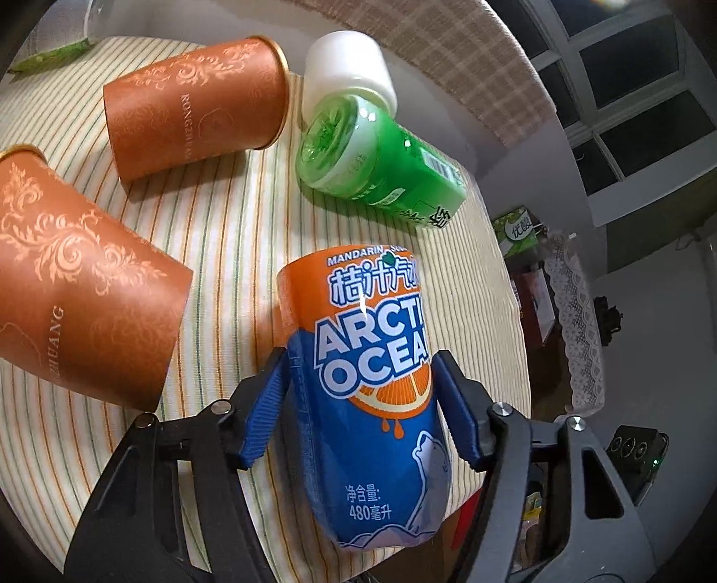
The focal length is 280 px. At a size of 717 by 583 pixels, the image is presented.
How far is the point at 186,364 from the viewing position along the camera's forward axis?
9.9 centimetres

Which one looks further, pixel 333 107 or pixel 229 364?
pixel 333 107

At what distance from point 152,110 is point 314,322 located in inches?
4.24

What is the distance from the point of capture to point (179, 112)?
7.8 cm

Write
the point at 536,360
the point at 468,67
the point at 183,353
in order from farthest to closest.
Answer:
the point at 536,360 → the point at 468,67 → the point at 183,353

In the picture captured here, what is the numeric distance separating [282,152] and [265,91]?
2.80 inches

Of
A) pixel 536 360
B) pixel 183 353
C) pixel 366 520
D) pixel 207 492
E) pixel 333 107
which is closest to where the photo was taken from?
pixel 207 492

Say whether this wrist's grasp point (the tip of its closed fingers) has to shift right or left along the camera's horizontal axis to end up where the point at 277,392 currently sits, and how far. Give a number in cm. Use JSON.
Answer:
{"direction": "left", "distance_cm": 3.1}

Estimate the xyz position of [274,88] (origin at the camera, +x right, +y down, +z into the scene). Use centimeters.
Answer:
(-3.9, -9.1, 10.0)

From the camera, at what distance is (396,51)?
227mm

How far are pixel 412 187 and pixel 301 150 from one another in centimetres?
7.8

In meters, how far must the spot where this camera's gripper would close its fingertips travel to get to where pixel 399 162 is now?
0.111

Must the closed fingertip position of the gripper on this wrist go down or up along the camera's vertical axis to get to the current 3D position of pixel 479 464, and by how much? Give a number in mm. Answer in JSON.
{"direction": "down", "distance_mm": 18}

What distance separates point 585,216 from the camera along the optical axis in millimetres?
703

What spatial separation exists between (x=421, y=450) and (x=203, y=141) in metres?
0.154

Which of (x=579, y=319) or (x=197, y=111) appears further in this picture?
(x=579, y=319)

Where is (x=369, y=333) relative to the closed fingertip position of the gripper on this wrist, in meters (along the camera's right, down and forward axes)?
(0.004, -0.018, -0.040)

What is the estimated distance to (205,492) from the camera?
43 millimetres

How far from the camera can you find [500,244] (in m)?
0.681

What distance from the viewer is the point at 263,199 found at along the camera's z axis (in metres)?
0.150

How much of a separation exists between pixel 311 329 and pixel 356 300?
0.063ft

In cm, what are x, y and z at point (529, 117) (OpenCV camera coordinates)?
(27.2, -26.6, 31.8)

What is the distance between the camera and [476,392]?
0.086 meters

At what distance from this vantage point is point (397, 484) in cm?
7.6

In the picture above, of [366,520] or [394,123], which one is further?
[394,123]

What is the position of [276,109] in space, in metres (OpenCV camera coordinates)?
(-0.040, -0.084, 0.109)
